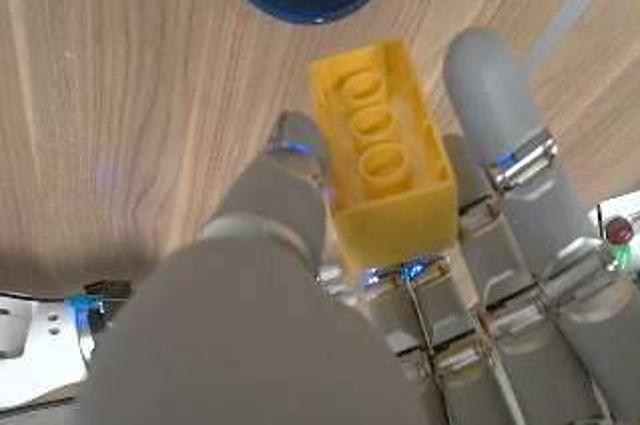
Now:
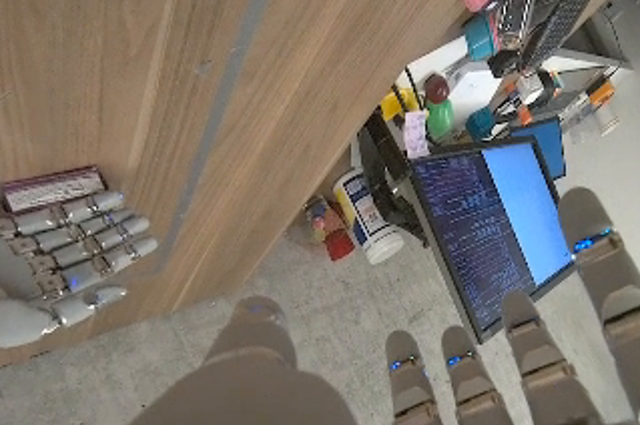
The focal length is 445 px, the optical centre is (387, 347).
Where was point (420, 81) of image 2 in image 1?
[605, 220]
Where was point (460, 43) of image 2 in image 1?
out of view
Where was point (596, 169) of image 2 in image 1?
out of view
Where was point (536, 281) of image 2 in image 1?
out of view
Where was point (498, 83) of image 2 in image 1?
out of view
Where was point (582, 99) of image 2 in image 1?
out of view
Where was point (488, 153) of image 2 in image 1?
out of view
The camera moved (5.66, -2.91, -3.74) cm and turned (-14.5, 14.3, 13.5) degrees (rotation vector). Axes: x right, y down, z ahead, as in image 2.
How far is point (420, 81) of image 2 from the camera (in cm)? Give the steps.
Match in image 1: (605, 220)
Lens distortion: small, but non-square pixels can throw off triangulation
Estimated depth ≈ 90.5 cm
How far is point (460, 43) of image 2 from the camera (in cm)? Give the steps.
Match in image 1: out of view, so can't triangulate
Estimated depth ≈ 86.8 cm
